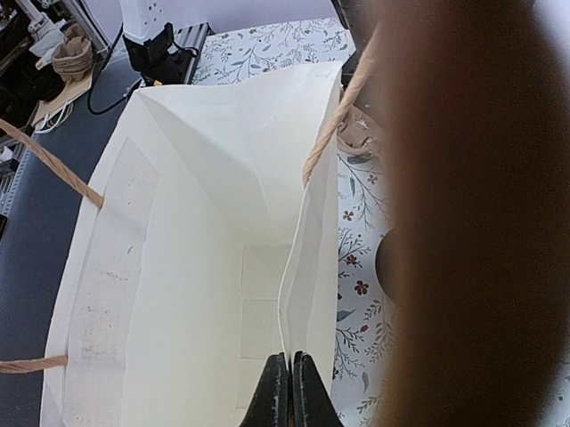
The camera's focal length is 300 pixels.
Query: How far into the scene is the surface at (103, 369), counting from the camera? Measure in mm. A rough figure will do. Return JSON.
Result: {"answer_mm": 114}
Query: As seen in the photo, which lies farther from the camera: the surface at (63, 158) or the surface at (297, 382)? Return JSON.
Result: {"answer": "surface at (63, 158)"}
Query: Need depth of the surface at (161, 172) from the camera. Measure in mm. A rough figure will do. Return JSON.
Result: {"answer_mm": 176}
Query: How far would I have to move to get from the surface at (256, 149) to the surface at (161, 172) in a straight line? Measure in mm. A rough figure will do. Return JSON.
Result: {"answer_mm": 60}
